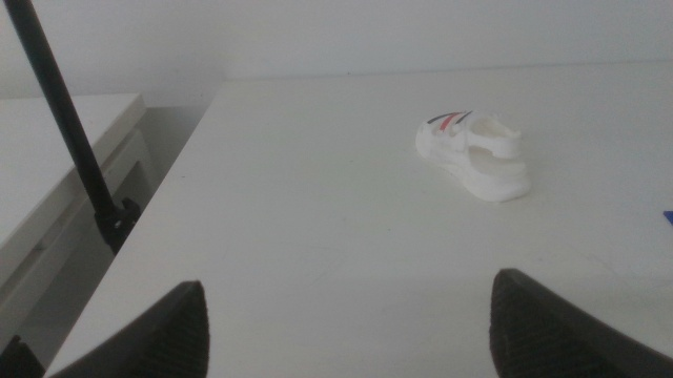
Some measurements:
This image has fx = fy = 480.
please estimate depth for the spot located at <668, 216>
(Unit: cm) No need to be exact. Use a full sentence. The spot located at <668, 216> has a depth from the camera of 35 cm.
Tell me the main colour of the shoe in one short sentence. The shoe is mainly white.
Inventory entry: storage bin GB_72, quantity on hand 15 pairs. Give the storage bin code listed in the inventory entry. GB_72
Does the black pole located at <68, 126> sit beyond the 60 cm mark from the camera? Return a boolean. false
Depth of the shoe located at <473, 156> from the viewer? (Unit: cm) No need to be exact. Use a full sentence. Looking through the camera, the shoe located at <473, 156> is about 41 cm away.
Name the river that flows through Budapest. The Danube
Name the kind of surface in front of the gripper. A plain tabletop
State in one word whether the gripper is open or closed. Open
